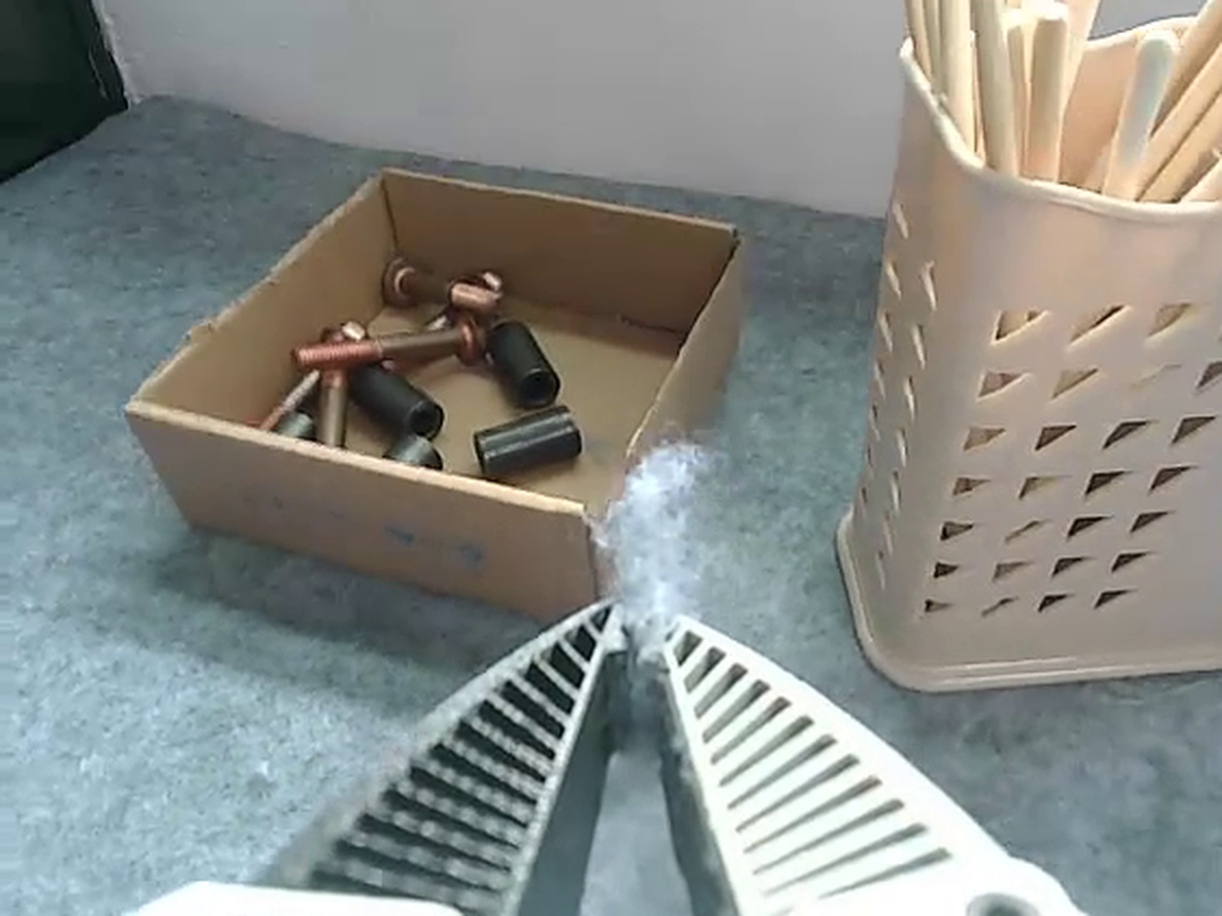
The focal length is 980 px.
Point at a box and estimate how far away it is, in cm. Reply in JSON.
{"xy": [328, 498], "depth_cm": 29.0}
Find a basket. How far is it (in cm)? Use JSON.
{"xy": [1129, 467], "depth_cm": 22.3}
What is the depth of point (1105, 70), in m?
0.217
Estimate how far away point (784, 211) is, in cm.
47.2
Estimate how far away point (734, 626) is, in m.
0.297
